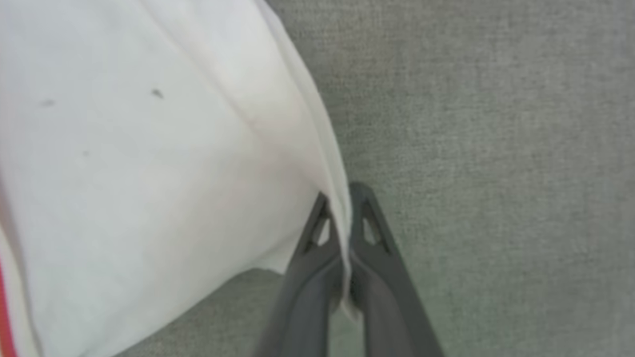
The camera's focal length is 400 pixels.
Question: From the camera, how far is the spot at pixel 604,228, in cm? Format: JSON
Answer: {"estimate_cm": 12.9}

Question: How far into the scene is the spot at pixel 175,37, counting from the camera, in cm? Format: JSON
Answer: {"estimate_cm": 10.2}

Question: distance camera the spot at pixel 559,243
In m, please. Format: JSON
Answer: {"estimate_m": 0.128}

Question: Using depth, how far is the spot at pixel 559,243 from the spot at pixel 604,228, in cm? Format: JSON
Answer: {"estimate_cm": 1.8}

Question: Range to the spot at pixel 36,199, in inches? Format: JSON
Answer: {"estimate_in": 4.2}

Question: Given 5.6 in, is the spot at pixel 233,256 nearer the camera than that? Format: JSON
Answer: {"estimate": true}

